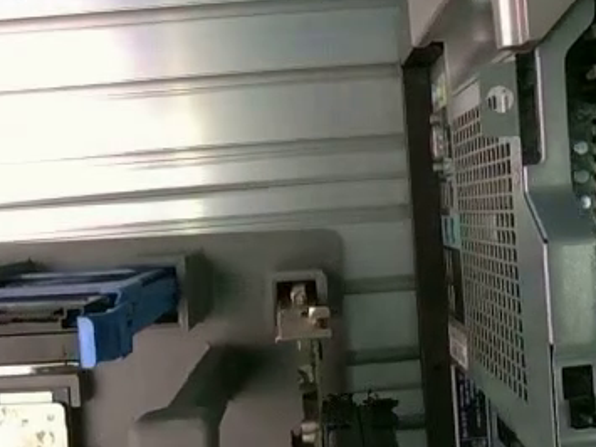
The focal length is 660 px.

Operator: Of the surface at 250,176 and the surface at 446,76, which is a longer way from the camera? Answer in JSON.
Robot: {"estimate": "surface at 250,176"}
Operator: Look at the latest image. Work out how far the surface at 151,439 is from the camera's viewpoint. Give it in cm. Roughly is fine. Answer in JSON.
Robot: {"estimate_cm": 23}
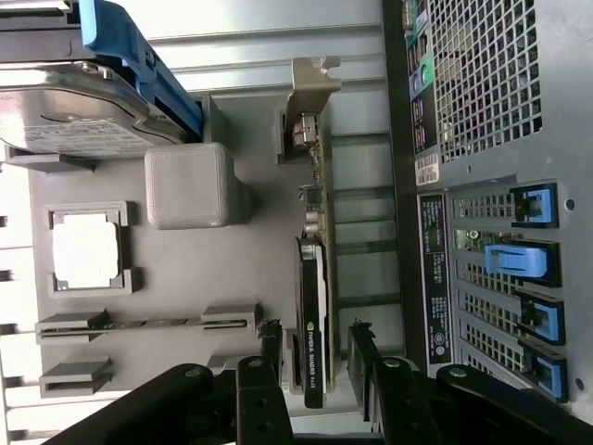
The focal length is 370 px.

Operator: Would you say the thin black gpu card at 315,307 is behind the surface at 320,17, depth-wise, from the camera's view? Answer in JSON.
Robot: {"estimate": false}
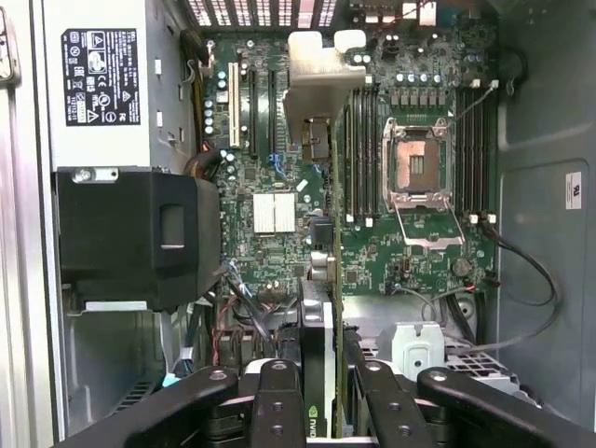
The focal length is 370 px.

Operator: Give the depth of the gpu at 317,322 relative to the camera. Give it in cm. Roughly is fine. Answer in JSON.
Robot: {"estimate_cm": 13}
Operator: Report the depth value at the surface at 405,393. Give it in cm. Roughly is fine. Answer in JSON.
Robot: {"estimate_cm": 9}
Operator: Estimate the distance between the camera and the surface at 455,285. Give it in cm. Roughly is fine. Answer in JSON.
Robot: {"estimate_cm": 41}
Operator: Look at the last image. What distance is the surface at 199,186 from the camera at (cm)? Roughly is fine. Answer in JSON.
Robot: {"estimate_cm": 29}
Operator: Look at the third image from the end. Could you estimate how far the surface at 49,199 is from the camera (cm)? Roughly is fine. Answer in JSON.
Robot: {"estimate_cm": 37}
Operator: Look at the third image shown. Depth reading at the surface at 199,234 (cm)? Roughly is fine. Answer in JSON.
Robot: {"estimate_cm": 29}
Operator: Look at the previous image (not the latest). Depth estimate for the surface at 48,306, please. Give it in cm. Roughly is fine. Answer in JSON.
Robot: {"estimate_cm": 26}
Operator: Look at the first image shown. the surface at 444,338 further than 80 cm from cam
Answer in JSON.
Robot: {"estimate": false}
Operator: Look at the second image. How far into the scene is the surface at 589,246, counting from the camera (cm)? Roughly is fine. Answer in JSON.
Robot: {"estimate_cm": 11}
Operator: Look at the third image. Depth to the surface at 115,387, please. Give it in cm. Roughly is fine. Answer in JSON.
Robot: {"estimate_cm": 34}
